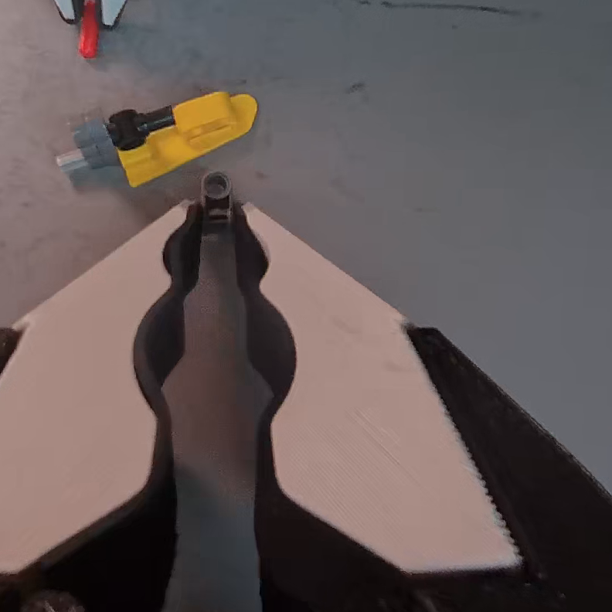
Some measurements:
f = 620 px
Measured in 3D, the distance from point <246, 607> to point <365, 298> is 0.081m.
Point <35, 484> lies at a distance from point <273, 181> of about 0.108m.
The z-distance from the camera to point <273, 181> is 0.161m.
In camera coordinates, point <455, 440> has a depth of 0.082m.
Point <365, 298> sits 0.106m from the camera.
Of point <246, 607> and point <35, 484>, the camera is closer to point <35, 484>.
From the viewpoint of this photo, point <291, 32> is 0.168m away.
Judging by eye, point <606, 417> is 0.159m from the camera.
